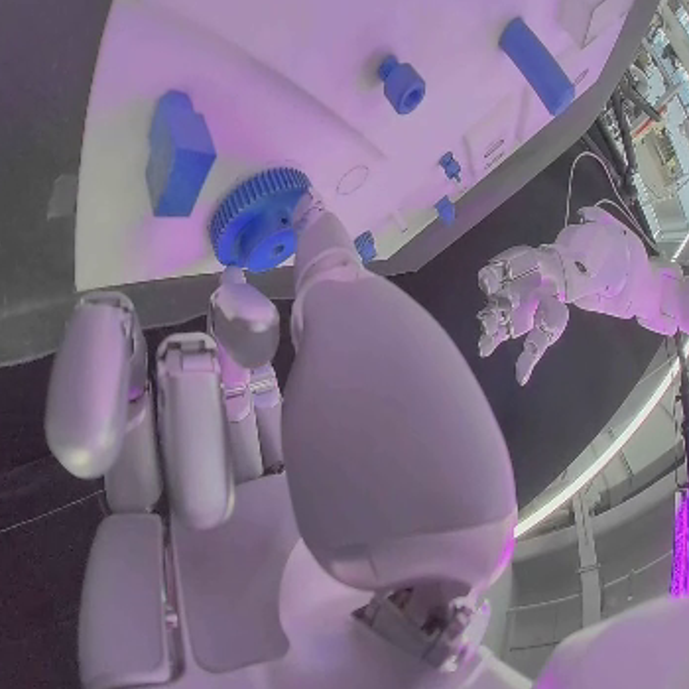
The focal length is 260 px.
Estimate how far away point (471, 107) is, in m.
0.143
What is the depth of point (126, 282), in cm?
12.8
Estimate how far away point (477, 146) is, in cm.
18.6
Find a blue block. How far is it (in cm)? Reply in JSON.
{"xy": [180, 152], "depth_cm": 5.7}
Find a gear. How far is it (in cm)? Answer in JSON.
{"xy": [258, 215], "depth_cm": 12.3}
